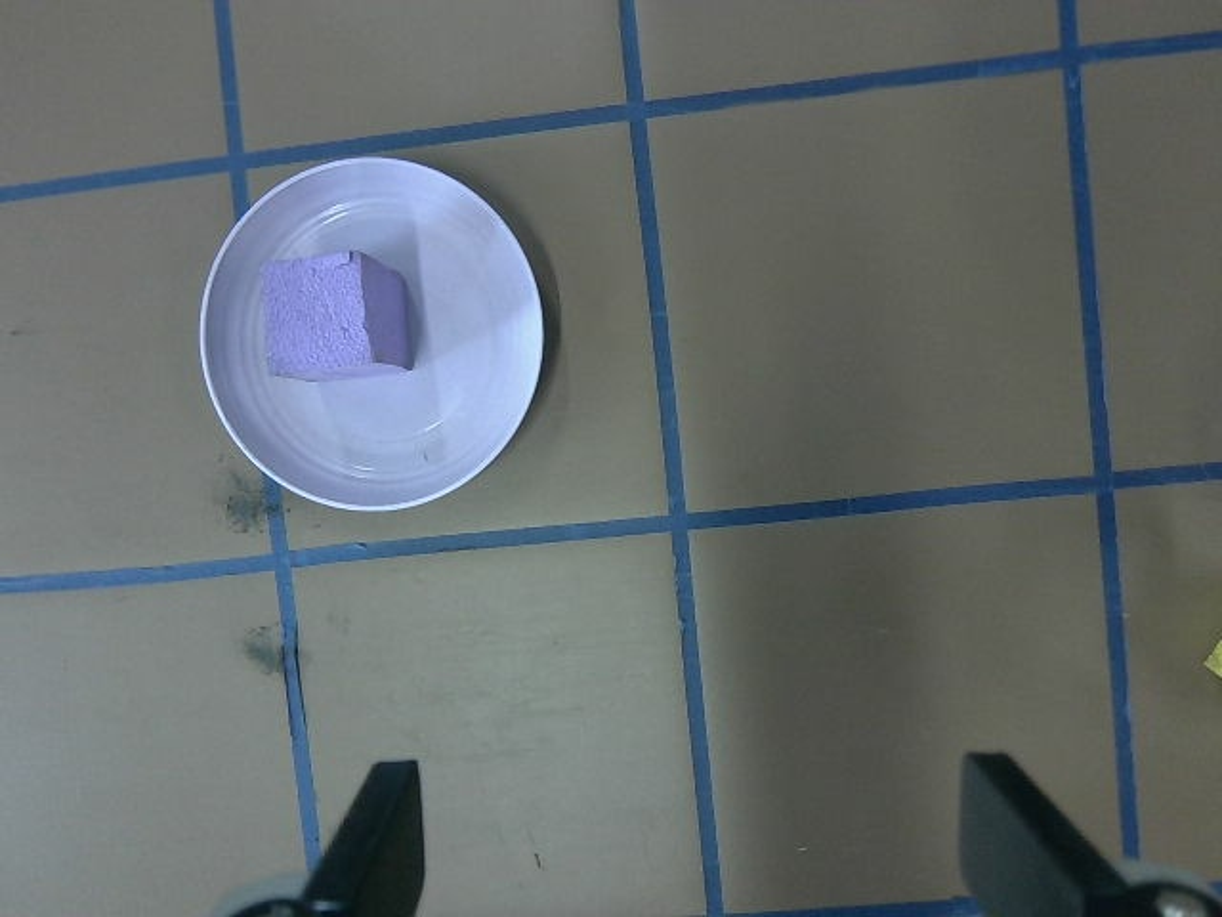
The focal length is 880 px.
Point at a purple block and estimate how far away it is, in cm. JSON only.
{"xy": [333, 306], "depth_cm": 45.9}
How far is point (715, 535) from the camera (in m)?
0.51
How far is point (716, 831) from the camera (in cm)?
52.0
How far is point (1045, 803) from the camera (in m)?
0.13
